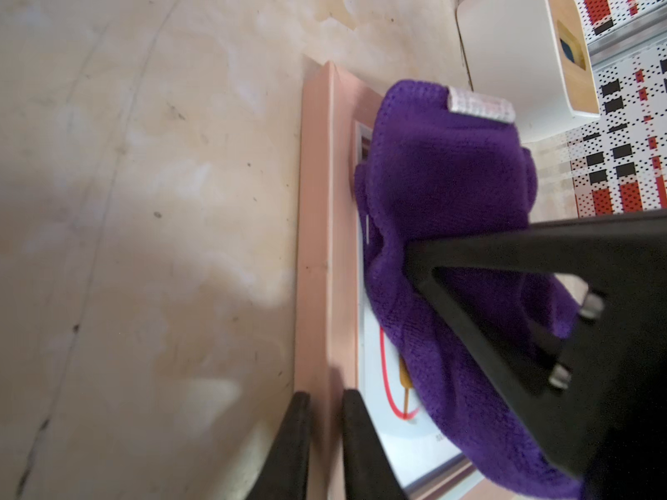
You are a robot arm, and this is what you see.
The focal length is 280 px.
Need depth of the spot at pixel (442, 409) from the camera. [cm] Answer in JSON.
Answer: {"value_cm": 12.4}
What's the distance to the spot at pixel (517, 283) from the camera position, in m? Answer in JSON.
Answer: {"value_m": 0.102}
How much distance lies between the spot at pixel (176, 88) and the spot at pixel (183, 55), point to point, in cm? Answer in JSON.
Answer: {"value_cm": 1.2}
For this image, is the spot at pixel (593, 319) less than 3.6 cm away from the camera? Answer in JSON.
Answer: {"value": false}
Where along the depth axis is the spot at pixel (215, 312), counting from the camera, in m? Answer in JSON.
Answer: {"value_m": 0.089}
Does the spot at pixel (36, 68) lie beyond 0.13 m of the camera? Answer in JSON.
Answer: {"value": false}
